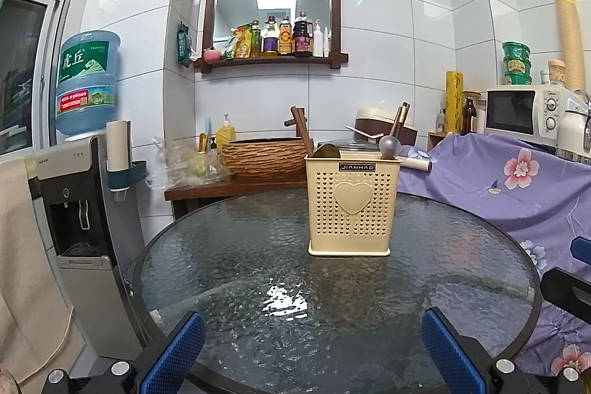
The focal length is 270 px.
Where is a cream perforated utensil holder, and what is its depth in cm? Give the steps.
Position in the image: (352, 204)
Opposite edges: (308, 203), (394, 204)
Apparent size = √((394 - 308)² + (204 - 203)²) = 86 px
Physical size ≈ 13.1 cm
Depth = focal length · physical size / apparent size = 270 · 13.1 / 86 = 41.1 cm
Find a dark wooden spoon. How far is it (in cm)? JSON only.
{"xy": [328, 151], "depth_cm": 41.7}
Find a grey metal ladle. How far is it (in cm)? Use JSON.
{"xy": [389, 145], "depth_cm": 40.9}
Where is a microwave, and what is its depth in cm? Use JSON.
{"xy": [521, 112], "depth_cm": 77.2}
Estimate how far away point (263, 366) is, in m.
0.228
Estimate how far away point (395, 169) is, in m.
0.376
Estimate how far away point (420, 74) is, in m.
1.257
